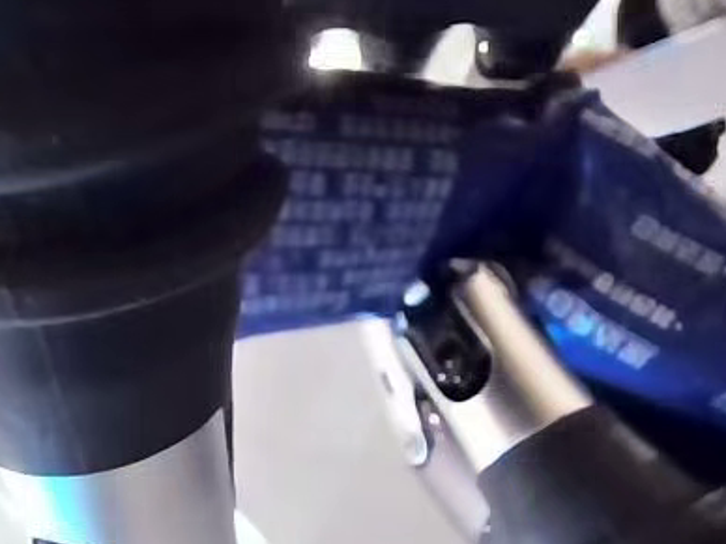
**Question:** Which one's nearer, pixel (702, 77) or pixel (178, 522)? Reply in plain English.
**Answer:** In this photo, of pixel (702, 77) and pixel (178, 522), the one closer to the camera is pixel (178, 522).

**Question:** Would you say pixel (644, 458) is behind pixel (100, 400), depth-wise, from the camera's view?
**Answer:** yep

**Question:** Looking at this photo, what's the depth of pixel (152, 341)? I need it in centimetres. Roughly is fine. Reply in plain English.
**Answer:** The depth at pixel (152, 341) is 7 cm.

